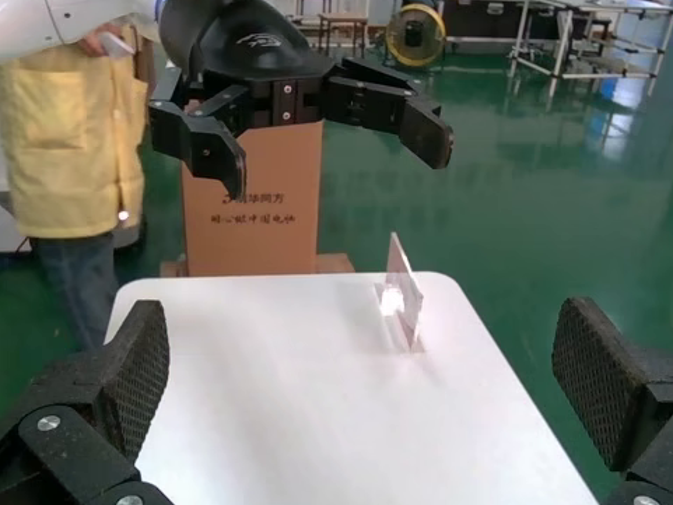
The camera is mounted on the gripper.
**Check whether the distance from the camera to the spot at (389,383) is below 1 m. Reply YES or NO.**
YES

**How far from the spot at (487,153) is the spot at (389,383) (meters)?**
About 2.765 m, straight-line.

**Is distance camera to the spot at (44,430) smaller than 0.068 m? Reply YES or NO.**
NO

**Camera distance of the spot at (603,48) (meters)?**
About 4.584 m from the camera.

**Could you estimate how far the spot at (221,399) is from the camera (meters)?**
About 0.702 m.

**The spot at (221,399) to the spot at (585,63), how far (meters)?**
I get 4.630 m.

